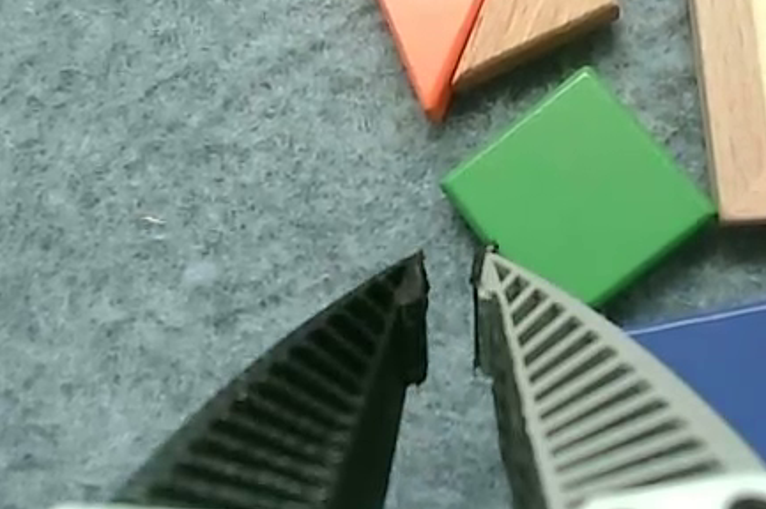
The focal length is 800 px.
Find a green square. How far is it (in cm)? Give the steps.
Position in the image: (579, 197)
Opposite edges: (517, 123), (639, 275)
Size in pixels = √((639 − 517)² + (275 − 123)²) = 195 px
Real size ≈ 3.4 cm
Distance from the camera = focal length × real size ÷ size in pixels = 800 × 3.4 ÷ 195 = 13.9 cm
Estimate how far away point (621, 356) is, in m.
0.098
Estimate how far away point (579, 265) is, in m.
0.138
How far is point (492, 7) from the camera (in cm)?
15.1
